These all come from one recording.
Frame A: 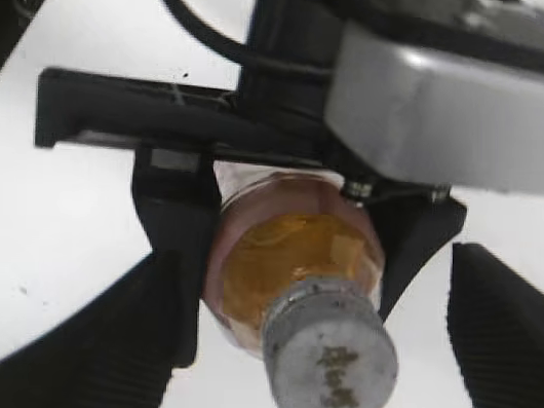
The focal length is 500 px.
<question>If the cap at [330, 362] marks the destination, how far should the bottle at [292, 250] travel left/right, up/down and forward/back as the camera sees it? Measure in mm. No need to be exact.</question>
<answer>11 right, 20 down and 34 back</answer>
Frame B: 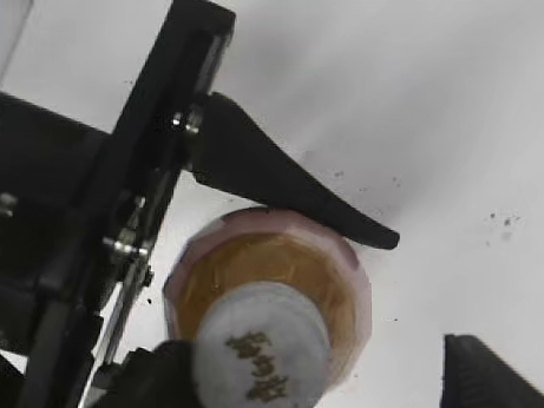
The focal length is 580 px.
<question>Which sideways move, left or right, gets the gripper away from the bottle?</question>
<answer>right</answer>
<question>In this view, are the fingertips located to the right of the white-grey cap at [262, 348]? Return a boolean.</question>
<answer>true</answer>
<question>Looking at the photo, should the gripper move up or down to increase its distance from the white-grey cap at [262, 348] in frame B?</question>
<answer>down</answer>
